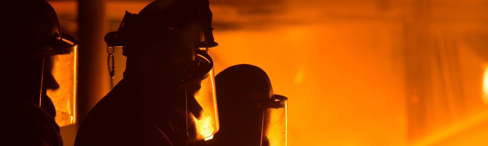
How much distance lies between the face shield at (60, 79) and the point at (175, 105), point to point in m?
Answer: approx 0.29 m
Is the gap between the camera and the face shield at (60, 79) smaller than 0.9 m?
Answer: No
Find the depth of the point at (0, 43). (Unit: m)
Answer: Somewhere near 1.07 m.
Judging from the image, how far is the point at (155, 48) from the point at (0, 43) in m?
Answer: About 0.34 m, straight-line.
the point at (204, 115) further than 0.6 m from cam
Answer: Yes
camera to the point at (155, 48) distance pls
(Unit: m)
Answer: About 1.25 m from the camera.
Report the depth value at the point at (175, 105). (Unit: m)
Answer: I'd estimate 1.32 m.
